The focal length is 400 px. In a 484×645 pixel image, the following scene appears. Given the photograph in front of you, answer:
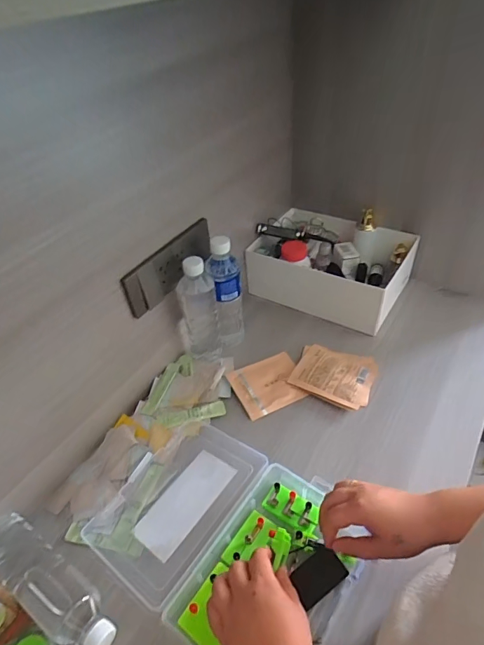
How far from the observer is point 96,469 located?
0.594 meters

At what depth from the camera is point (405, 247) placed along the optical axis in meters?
0.813

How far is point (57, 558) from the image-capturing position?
19.43 inches

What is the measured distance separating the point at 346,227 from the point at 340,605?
694 mm

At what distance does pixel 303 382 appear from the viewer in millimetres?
688

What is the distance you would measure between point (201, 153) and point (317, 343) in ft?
1.297

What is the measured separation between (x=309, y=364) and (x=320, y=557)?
31.3 centimetres

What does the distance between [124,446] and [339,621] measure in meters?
0.365

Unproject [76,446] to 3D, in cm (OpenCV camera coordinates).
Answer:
(-25.5, 19.2, 60.8)

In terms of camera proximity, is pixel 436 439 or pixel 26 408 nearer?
pixel 26 408

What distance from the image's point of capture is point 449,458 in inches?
25.81

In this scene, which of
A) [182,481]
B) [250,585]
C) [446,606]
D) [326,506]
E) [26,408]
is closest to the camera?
[446,606]

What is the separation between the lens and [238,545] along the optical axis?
0.501m

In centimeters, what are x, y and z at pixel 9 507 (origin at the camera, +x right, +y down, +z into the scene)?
(-31.9, 25.3, 53.6)

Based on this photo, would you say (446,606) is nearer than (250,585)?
Yes

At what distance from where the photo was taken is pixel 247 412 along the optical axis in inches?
26.16

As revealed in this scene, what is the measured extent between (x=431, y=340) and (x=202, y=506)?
503 millimetres

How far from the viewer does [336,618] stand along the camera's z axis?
0.437 metres

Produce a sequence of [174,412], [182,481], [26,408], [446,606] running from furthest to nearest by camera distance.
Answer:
[174,412] > [182,481] > [26,408] > [446,606]

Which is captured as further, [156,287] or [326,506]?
[156,287]

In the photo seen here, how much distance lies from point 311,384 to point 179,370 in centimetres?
23.3

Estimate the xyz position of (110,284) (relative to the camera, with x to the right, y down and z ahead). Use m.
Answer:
(-0.184, -0.052, 0.558)

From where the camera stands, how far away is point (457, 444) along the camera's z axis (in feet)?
2.157
